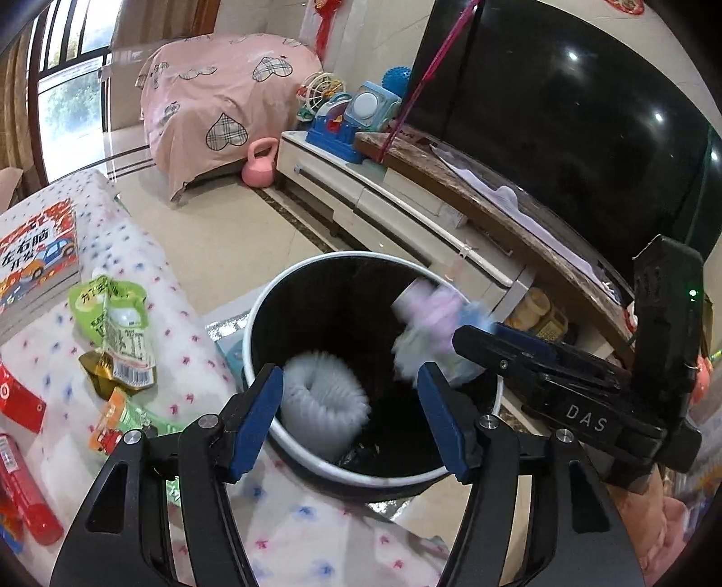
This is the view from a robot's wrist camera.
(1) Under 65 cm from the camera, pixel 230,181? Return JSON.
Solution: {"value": false}
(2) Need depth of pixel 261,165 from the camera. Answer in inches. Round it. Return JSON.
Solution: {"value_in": 48}
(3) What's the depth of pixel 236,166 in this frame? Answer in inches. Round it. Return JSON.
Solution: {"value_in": 48}
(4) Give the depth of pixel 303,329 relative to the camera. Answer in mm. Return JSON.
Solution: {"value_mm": 271}
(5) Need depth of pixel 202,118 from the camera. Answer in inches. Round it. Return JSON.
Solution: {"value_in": 36}
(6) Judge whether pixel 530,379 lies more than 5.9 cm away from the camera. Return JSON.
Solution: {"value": true}
